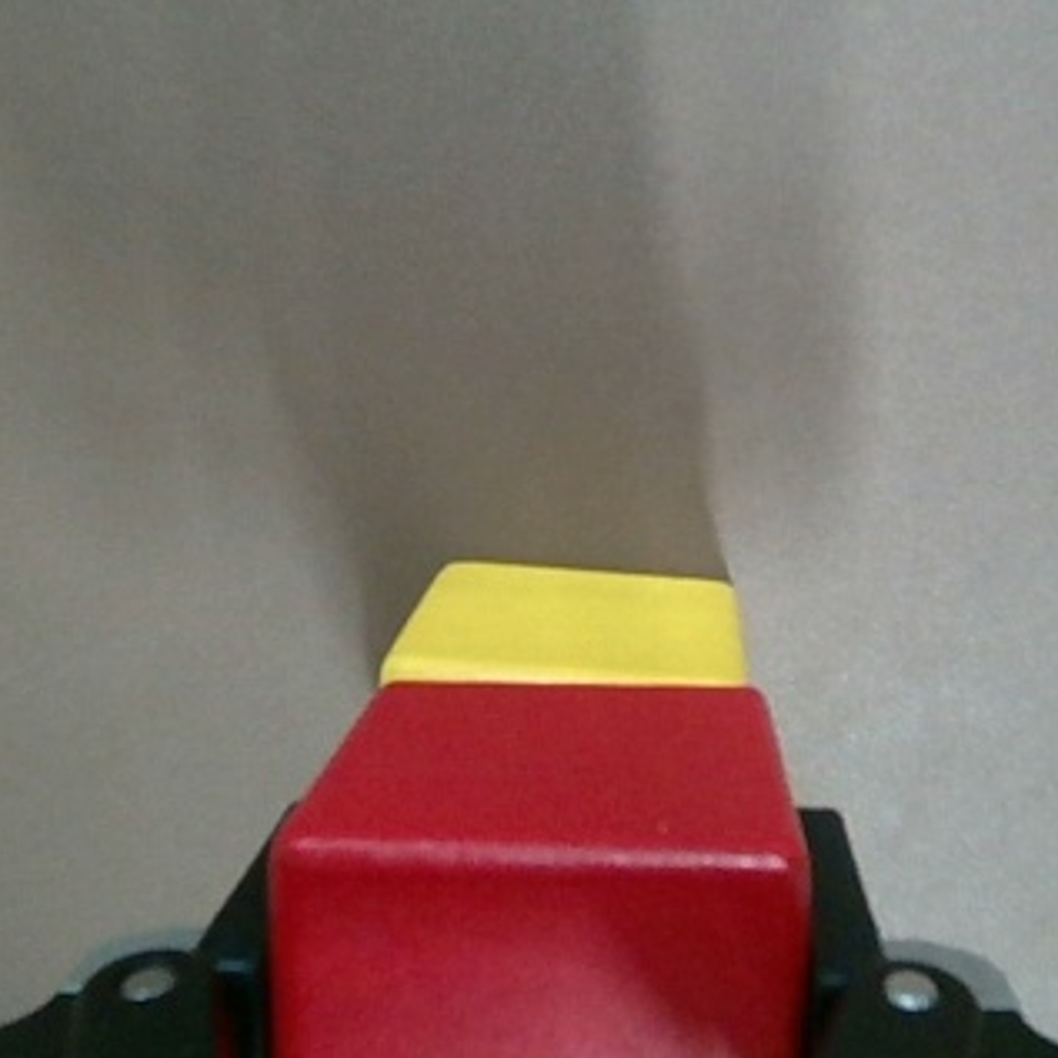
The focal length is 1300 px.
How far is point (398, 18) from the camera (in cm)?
20.7
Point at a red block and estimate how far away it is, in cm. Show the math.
Location: (535, 962)
Edge pixels: (275, 956), (806, 956)
Apparent span = 806 - 275 = 531 px
Real span ≈ 4.8 cm
Distance = focal length * real span / apparent span = 1300 * 4.8 / 531 = 11.8 cm
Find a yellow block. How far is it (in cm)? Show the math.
Location: (569, 625)
Edge pixels: (405, 624), (739, 624)
Apparent span = 739 - 405 = 334 px
Real span ≈ 5.1 cm
Distance = focal length * real span / apparent span = 1300 * 5.1 / 334 = 19.9 cm
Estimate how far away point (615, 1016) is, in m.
0.116
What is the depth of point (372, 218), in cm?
21.3
